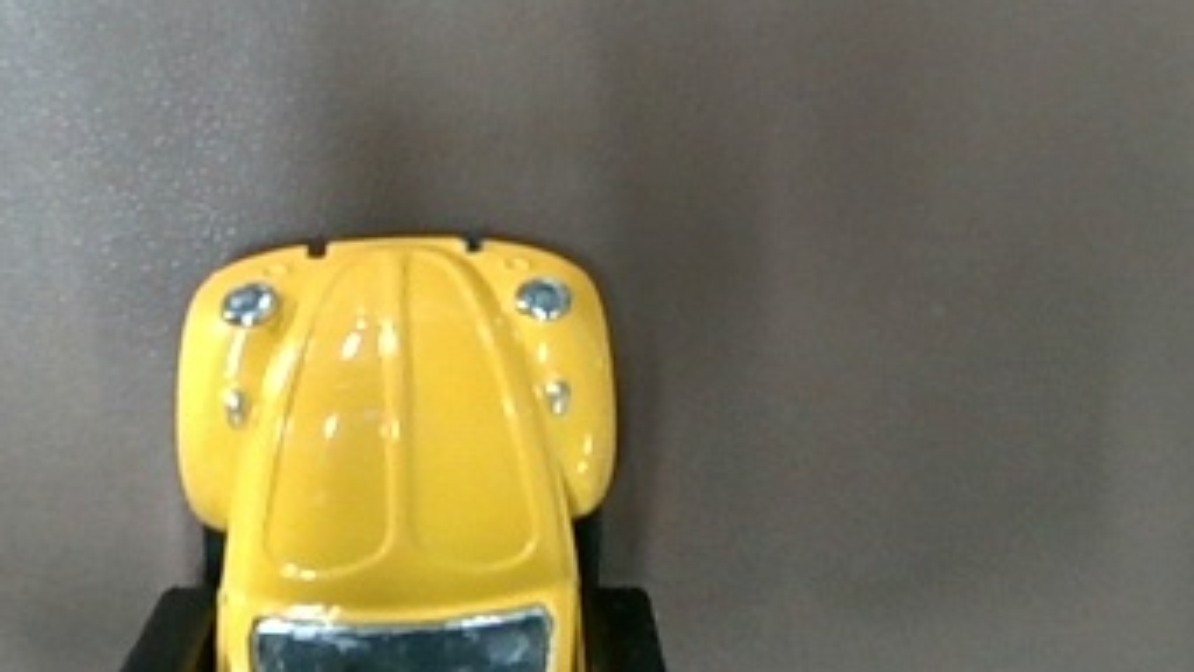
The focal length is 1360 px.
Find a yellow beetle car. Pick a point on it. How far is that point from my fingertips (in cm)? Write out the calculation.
Where the fingertips would meet: pixel (401, 661), depth ≈ 16.4 cm
Yellow beetle car: pixel (393, 421), depth ≈ 13.2 cm
Forward = object depth - fingertip depth = 13.2 - 16.4 = -3.2 cm
Right of the fingertips ≈ 0.1 cm
Down from the fingertips ≈ -3.6 cm
Straight-line distance = sqrt(forward^2 + right^2 + down^2) = sqrt((-3.2)^2 + 0.1^2 + (-3.6)^2) = 4.8 cm
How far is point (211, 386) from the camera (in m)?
0.136
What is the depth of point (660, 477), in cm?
16.3
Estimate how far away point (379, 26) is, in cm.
15.4
